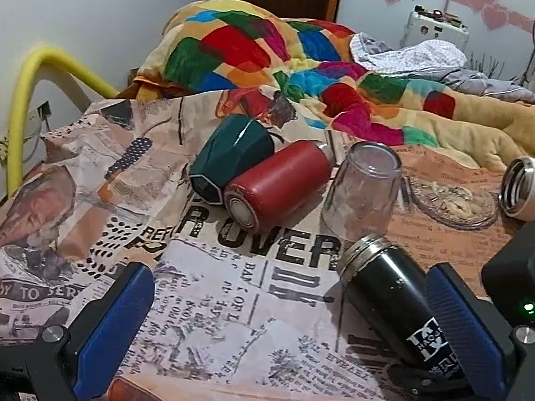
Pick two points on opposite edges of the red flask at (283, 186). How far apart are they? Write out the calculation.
Real span ≈ 5.7 cm
Endpoints: (266, 159), (297, 208)
Span in pixels = sqrt((297 - 266)^2 + (208 - 159)^2) = 58 px
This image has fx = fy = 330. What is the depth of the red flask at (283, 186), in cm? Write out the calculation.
Depth = focal length * real span / span in pixels = 330 * 5.7 / 58 = 32.4 cm
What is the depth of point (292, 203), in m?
0.319
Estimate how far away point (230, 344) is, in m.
0.232
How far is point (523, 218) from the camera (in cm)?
34.0
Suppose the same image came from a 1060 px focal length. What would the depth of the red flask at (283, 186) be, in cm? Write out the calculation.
Depth = focal length * real span / span in pixels = 1060 * 5.7 / 58 = 104.2 cm
